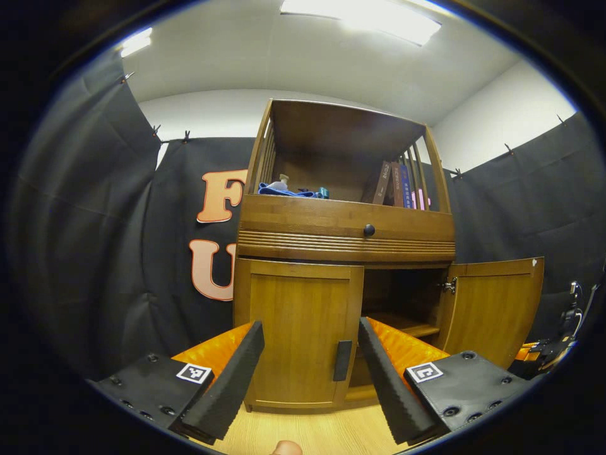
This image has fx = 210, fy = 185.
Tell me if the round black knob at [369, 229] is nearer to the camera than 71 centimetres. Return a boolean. true
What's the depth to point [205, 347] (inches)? It's 3.7 inches away.
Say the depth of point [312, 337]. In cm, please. Close to 37.8 centimetres.
